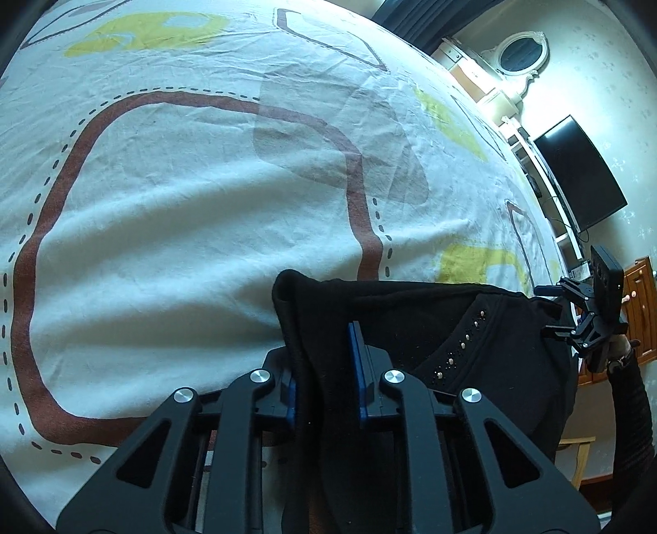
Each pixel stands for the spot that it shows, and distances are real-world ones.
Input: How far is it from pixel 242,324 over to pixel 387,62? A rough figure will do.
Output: approximately 58 cm
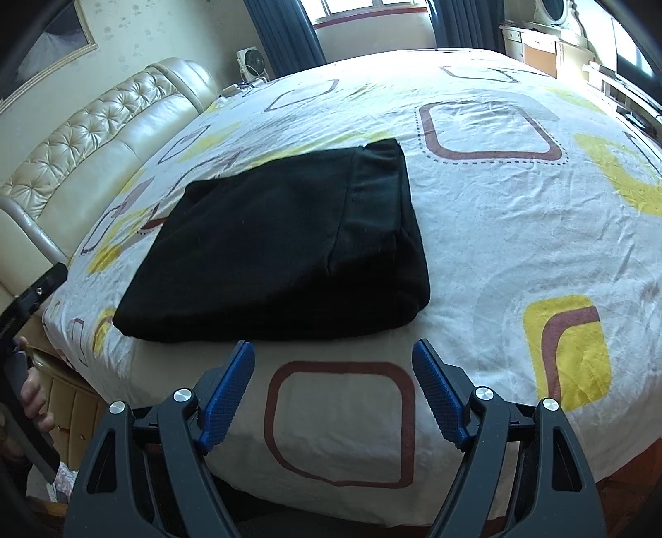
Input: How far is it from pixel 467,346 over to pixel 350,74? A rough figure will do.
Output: approximately 94 cm
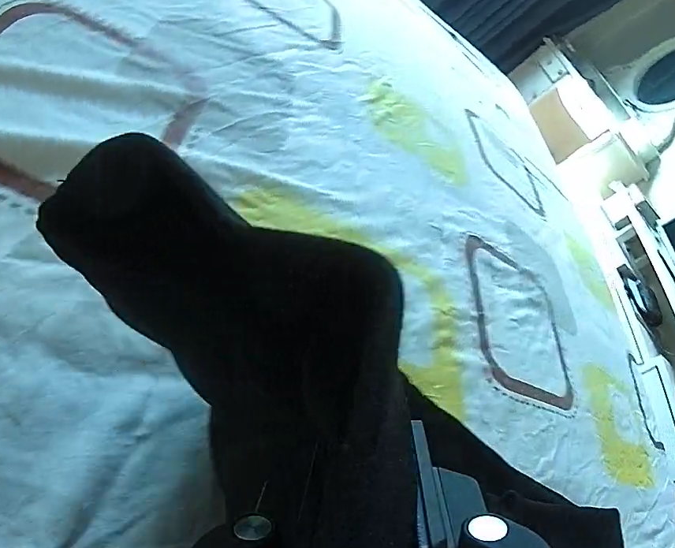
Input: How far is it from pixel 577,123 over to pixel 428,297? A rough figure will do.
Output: approximately 238 cm
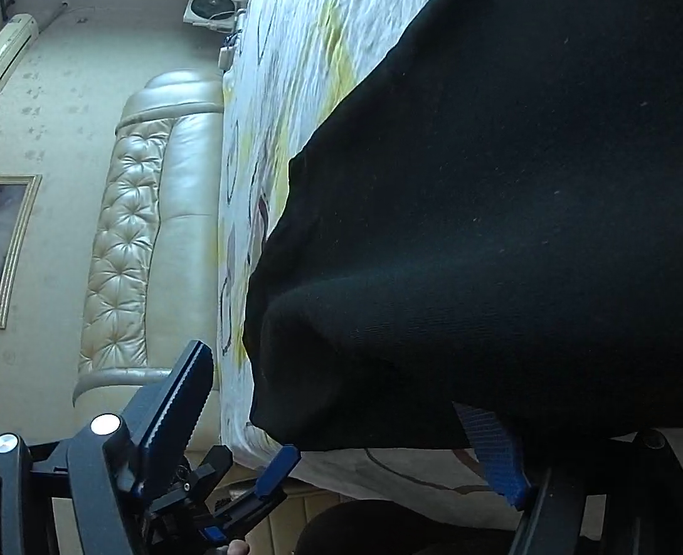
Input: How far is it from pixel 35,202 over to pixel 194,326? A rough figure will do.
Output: approximately 122 cm
